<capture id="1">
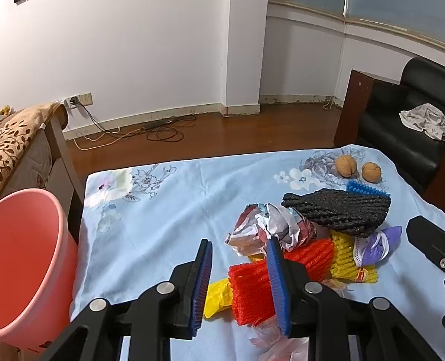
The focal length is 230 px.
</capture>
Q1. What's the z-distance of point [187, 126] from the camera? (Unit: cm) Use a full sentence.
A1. From the viewpoint of this photo, point [187, 126] is 157.4 centimeters away.

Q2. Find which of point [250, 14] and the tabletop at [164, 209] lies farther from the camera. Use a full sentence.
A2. Of point [250, 14] and the tabletop at [164, 209], the more distant from the viewpoint is point [250, 14].

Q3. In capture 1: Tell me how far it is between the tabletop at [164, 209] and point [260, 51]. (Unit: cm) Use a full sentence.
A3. The distance separating the tabletop at [164, 209] and point [260, 51] is roughly 158.3 centimeters.

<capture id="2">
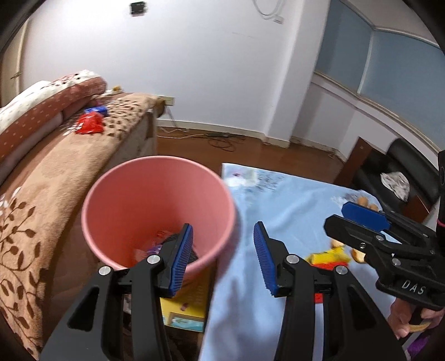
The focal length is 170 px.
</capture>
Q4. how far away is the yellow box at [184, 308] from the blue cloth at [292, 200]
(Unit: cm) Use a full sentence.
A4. The real-world distance between the blue cloth at [292, 200] and the yellow box at [184, 308] is approximately 33.6 centimeters.

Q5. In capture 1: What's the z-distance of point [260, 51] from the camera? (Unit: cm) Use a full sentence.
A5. The z-distance from the camera to point [260, 51] is 147.4 centimeters.

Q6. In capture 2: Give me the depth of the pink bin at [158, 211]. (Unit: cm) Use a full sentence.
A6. The range from the camera to the pink bin at [158, 211] is 35.9 centimeters.

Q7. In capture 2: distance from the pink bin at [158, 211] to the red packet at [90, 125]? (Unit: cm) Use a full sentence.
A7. Taking depth into account, the pink bin at [158, 211] and the red packet at [90, 125] are 32.1 centimeters apart.

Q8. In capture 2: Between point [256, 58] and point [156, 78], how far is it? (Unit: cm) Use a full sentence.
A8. The 3D distance between point [156, 78] and point [256, 58] comes to 96.6 centimeters.

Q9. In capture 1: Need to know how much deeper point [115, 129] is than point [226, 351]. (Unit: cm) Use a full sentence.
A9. Along the optical axis, point [115, 129] lies beyond point [226, 351] by 140.1 centimeters.

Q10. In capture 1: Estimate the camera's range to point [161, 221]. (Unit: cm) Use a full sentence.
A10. In camera coordinates, point [161, 221] has a depth of 26.5 centimeters.

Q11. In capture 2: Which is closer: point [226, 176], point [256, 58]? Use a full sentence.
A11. Of the two, point [226, 176] and point [256, 58], the one nearest the camera is point [226, 176].

